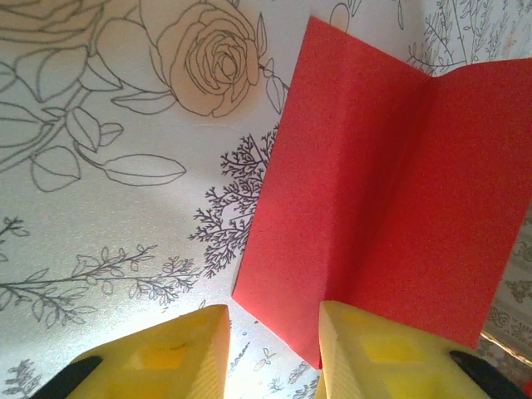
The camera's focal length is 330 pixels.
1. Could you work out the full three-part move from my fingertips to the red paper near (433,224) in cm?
right by 5.7 cm, up by 1.4 cm, forward by 3.1 cm
